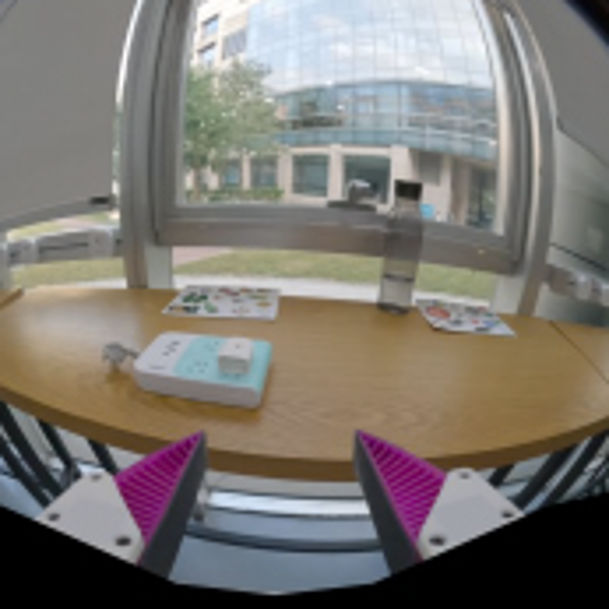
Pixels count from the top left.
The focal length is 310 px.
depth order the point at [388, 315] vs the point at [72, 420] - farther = The point at [388, 315]
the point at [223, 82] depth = 539 mm
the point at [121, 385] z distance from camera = 319 mm
